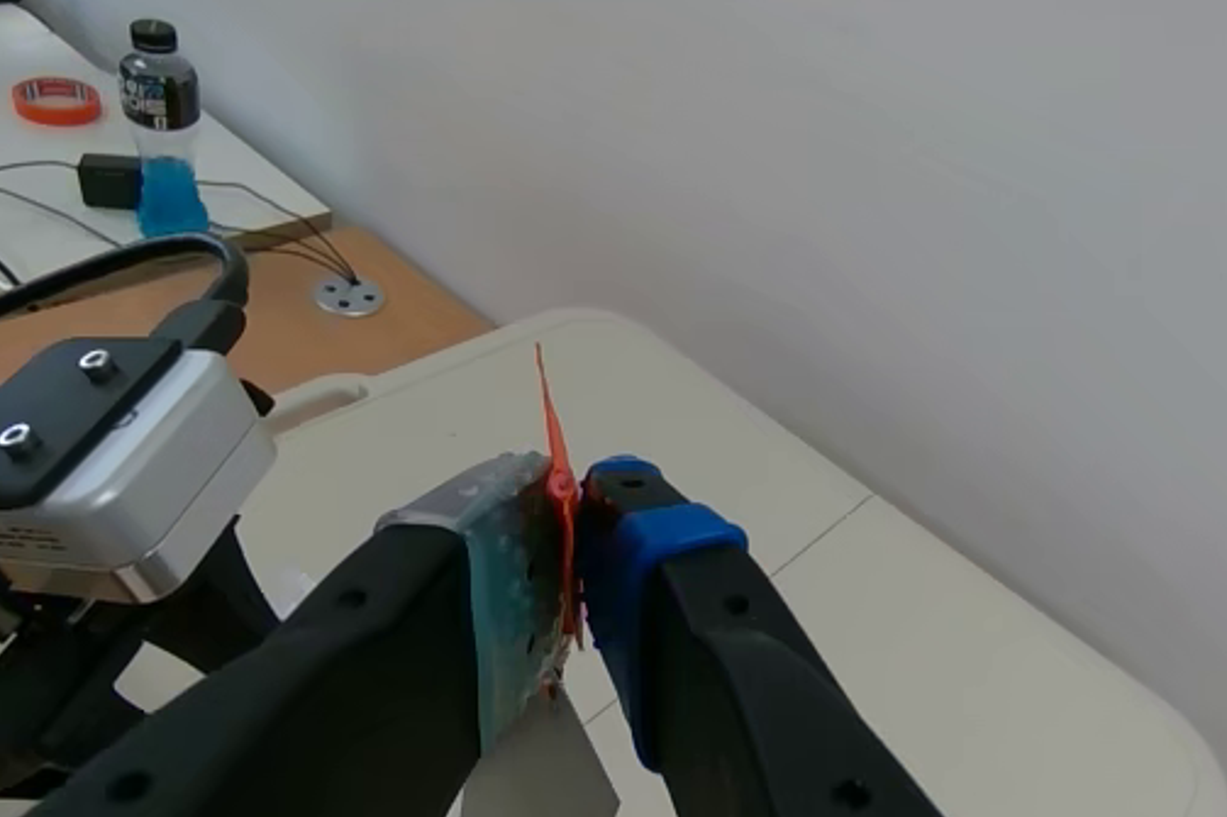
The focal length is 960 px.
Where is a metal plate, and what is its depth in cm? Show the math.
Pixel: (345, 298)
Endpoints: (313, 293), (383, 300)
Size in the image = √((383 − 313)² + (300 − 293)²) = 70 px
Real size ≈ 7.4 cm
Distance = focal length × real size / size in the image = 960 × 7.4 / 70 = 101.5 cm
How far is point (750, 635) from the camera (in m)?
0.085
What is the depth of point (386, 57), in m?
0.987
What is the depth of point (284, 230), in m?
1.087
